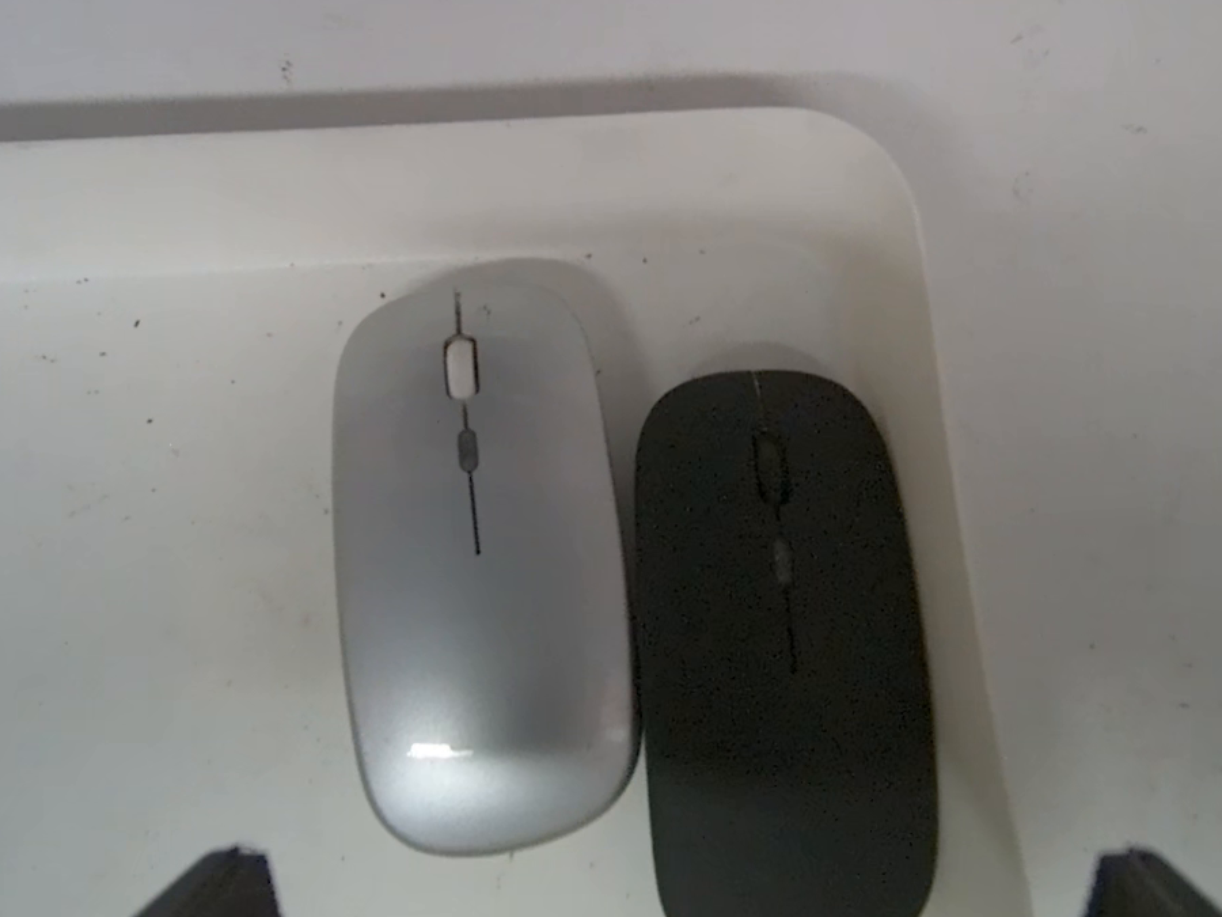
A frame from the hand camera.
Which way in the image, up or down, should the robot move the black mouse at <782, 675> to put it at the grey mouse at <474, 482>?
Up

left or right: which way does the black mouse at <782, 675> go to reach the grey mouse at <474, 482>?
Left

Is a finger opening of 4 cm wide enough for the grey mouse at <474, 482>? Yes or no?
No

